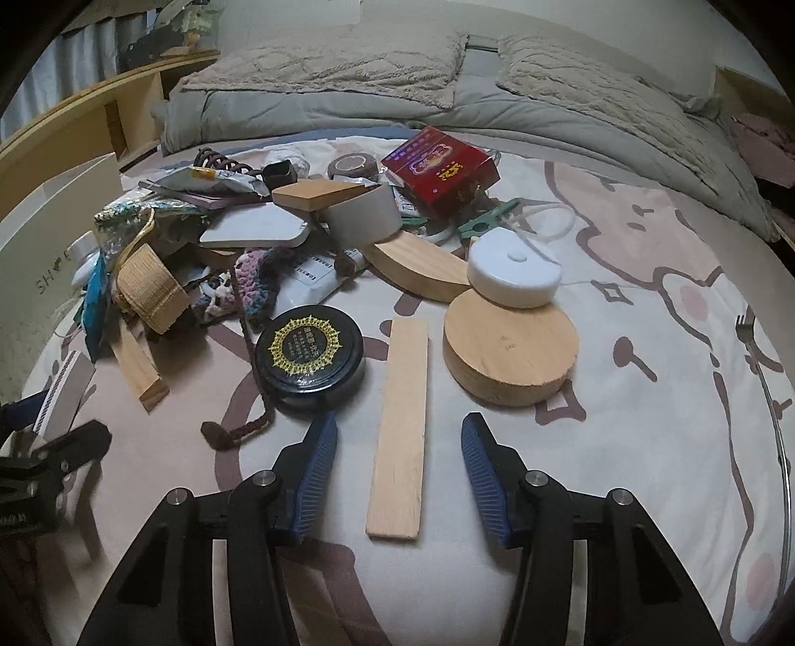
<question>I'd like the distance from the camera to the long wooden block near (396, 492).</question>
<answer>Roughly 0.094 m.</answer>
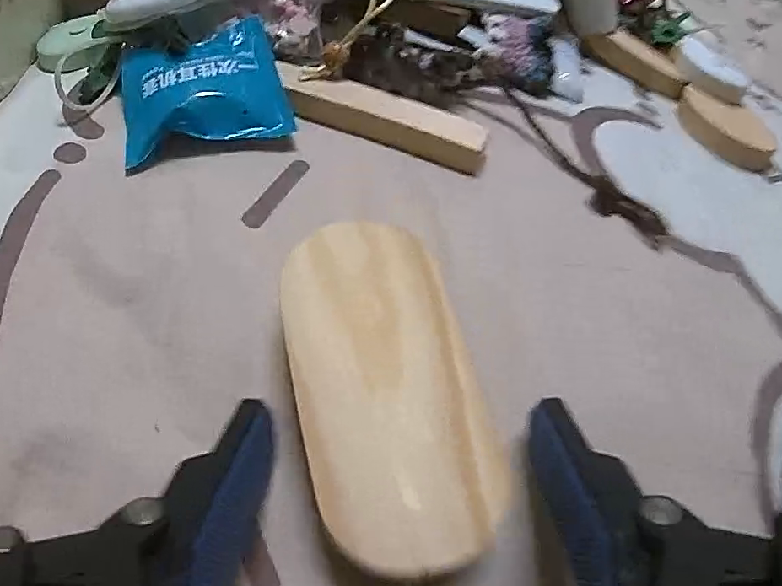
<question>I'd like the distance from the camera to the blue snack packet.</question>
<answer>Roughly 0.173 m.</answer>
